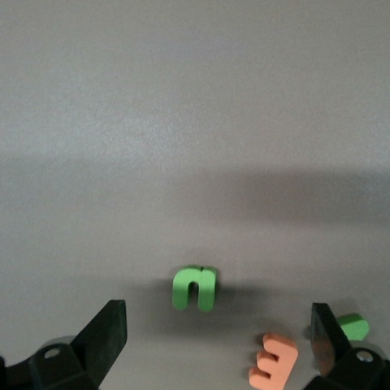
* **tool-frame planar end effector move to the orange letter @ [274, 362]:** 3.1 cm right / 3.4 cm down
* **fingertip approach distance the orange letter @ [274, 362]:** 1.4 cm
